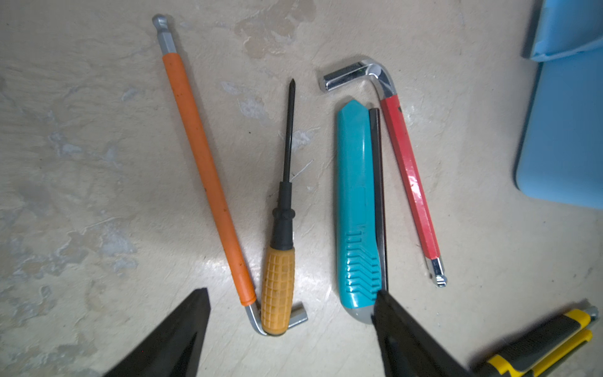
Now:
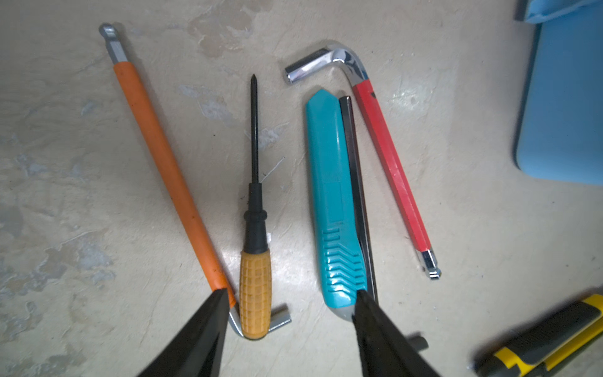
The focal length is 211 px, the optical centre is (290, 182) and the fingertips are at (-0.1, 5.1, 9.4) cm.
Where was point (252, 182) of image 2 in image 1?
[283, 181]
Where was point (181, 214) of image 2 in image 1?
[213, 206]
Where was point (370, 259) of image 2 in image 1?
[385, 263]
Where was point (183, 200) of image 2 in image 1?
[216, 192]
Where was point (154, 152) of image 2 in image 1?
[193, 143]
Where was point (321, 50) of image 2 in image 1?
[356, 63]
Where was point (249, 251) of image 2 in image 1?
[276, 247]
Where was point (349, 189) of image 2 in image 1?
[372, 195]
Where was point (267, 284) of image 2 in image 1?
[291, 280]
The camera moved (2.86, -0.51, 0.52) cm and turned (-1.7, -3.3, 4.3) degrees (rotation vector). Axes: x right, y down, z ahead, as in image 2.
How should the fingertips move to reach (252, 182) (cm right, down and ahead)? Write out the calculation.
Match in image 1: (283, 181)
Lens distortion: small
Corrected for the turn = (283, 181) rotated by (1.7, 3.3, -4.3) degrees = (295, 175)
Shift in x = 295 - 252 = 43 px
Pixels from centre = 295 - 290 = 5 px
Depth = (focal length * move right - pixels from centre * move ahead) / shift = (211 * 2.86 - 5 * 0.52) / 43 = (603.46 - 2.6) / 43 = 600.86 / 43 = 14.0 cm
Right of the camera = (x - centre x) * depth / focal length = (252 - 290) * 14.0 / 211 = -2.5 cm
Down from the camera = (y - centre y) * depth / focal length = (182 - 182) * 14.0 / 211 = 0.0 cm
From the fingertips = (right, down, depth) - fingertips = (-2.5, 0.0, 14.0) - (-0.1, 5.1, 9.4) = (-2.4, -5.1, 4.6) cm
Between the fingers? no
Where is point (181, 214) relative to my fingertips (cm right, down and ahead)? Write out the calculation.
Match in image 1: (213, 206)
Lens distortion: small
Corrected for the turn = (213, 206) rotated by (1.7, 3.3, -4.3) degrees = (228, 204)
Shift in x = 228 - 181 = 47 px
Pixels from centre = 228 - 290 = -62 px
Depth = (focal length * move right - pixels from centre * move ahead) / shift = (211 * 2.86 - (-62) * 0.52) / 47 = (603.46 - (-32.24)) / 47 = 635.7 / 47 = 13.5 cm
Right of the camera ~ -6.9 cm
Down from the camera ~ 1.9 cm
From the fingertips = (right, down, depth) - fingertips = (-6.9, 1.9, 13.5) - (-0.1, 5.1, 9.4) = (-6.8, -3.2, 4.1) cm
Between the fingers? no
